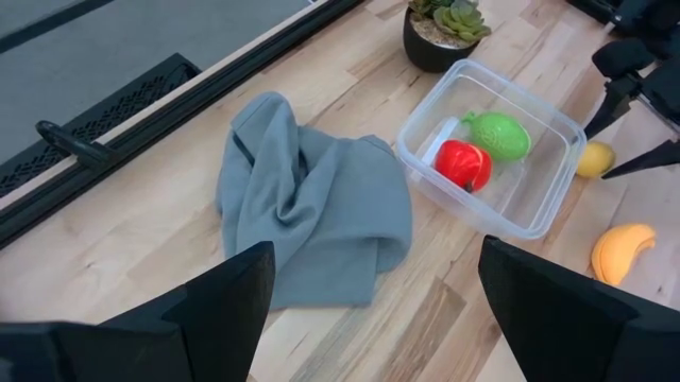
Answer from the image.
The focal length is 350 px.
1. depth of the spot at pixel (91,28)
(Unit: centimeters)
148.3 centimeters.
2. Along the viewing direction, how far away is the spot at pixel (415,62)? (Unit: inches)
18.3 inches.
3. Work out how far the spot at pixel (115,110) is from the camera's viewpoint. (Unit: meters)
0.675 meters.
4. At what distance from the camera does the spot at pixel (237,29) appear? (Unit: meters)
1.600 meters.
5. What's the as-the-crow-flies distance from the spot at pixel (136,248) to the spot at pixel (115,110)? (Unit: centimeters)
48.6 centimeters.
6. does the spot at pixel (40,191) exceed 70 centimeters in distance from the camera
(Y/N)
N.
